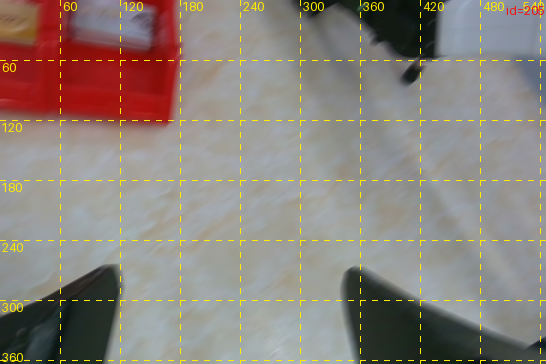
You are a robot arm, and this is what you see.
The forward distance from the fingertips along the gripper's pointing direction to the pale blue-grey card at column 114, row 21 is 39.6 centimeters.
